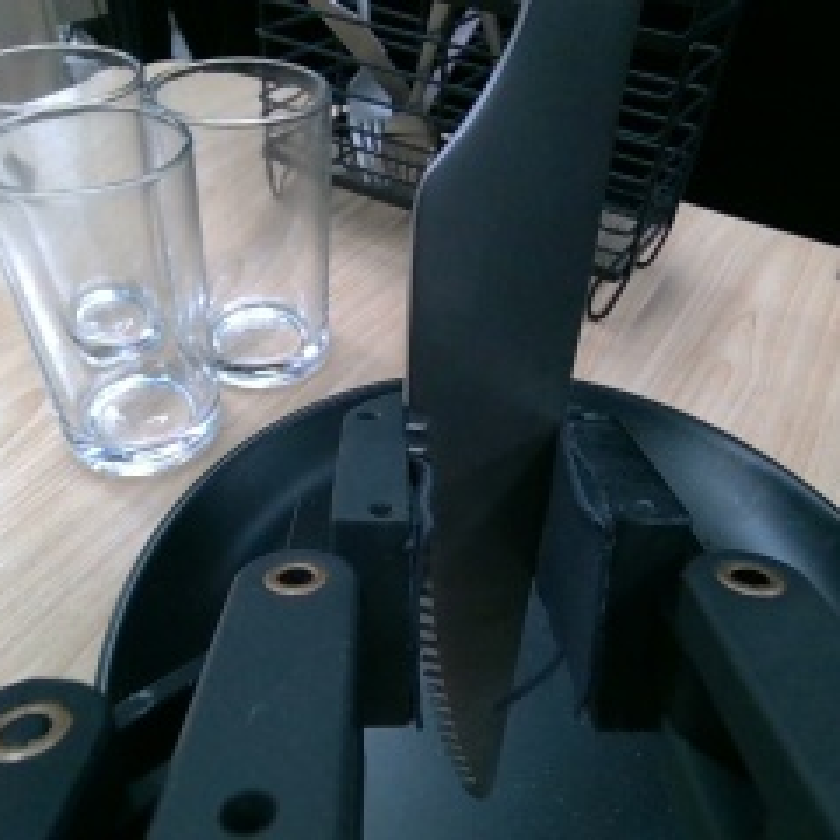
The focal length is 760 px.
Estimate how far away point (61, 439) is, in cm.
28.1
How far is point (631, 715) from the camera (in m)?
0.083
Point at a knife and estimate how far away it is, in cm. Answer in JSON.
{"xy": [509, 197], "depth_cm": 8.3}
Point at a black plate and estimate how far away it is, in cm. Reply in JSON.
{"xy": [575, 778], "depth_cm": 19.2}
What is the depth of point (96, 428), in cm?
25.5
